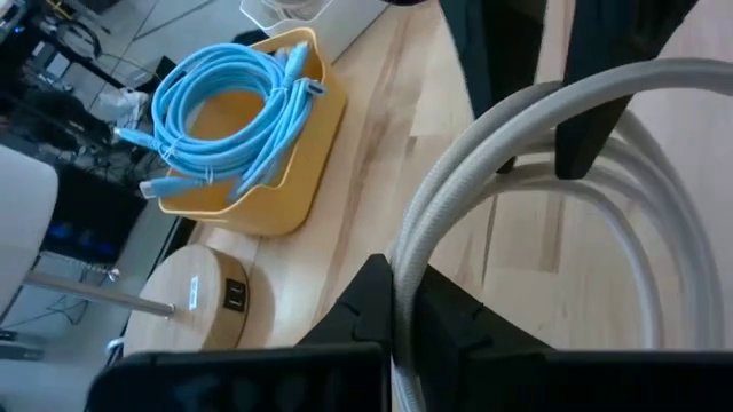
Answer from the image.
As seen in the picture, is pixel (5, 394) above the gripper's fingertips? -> no
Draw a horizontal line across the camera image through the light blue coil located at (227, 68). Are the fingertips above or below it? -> below
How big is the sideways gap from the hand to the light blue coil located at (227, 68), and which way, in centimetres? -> 15.8 left
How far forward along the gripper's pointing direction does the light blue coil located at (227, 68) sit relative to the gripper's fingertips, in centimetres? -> 30.9
